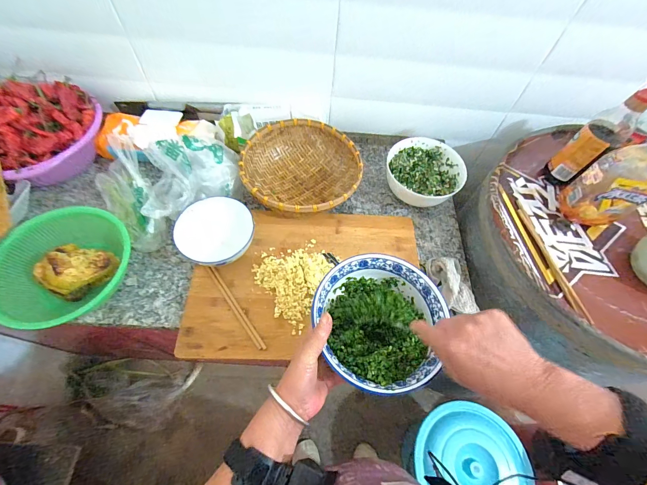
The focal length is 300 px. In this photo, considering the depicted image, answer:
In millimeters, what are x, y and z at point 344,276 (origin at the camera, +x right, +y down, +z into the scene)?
(30, 49, 434)

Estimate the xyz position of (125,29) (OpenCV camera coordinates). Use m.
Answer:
(-0.418, -0.448, 0.635)

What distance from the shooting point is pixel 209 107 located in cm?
76.8

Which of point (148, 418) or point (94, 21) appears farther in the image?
point (148, 418)

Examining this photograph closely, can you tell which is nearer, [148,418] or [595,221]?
[595,221]

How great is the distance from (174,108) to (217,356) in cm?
63.8

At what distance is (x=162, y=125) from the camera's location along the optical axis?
29.75 inches

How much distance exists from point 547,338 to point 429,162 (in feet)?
1.432

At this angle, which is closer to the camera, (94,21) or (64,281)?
(64,281)

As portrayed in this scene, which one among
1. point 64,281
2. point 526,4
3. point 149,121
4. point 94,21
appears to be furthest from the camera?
point 149,121

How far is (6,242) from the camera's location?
1.790ft

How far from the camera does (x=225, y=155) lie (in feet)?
2.069

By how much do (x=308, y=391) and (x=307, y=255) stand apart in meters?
0.313

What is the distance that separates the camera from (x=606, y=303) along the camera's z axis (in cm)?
52.2

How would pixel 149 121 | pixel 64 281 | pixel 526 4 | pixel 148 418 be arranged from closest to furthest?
pixel 64 281 → pixel 526 4 → pixel 149 121 → pixel 148 418

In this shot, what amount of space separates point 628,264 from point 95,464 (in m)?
1.459

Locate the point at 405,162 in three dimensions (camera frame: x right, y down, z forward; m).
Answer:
(0.192, -0.188, 0.708)

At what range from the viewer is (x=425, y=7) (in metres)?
0.607

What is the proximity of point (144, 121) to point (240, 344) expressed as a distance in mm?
603

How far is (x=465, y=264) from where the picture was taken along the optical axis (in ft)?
2.178

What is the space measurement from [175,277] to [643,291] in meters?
0.879

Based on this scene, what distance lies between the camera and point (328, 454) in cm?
110.0

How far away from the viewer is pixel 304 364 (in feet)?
1.146
